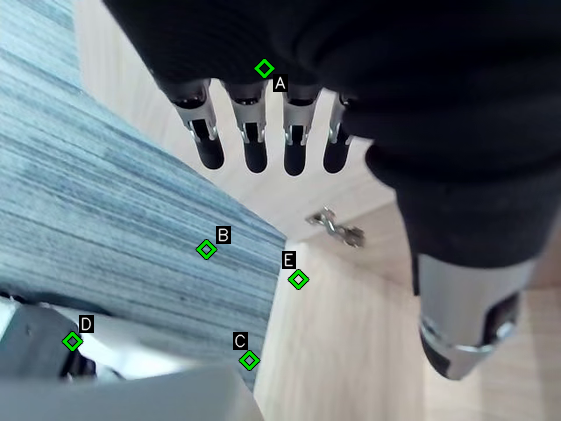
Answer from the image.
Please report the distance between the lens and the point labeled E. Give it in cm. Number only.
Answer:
49
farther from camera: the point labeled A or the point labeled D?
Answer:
point labeled D
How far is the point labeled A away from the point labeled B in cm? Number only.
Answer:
45
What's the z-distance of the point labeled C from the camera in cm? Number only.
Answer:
47
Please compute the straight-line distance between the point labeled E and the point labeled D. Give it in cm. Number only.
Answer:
32
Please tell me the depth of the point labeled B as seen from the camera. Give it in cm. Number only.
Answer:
48
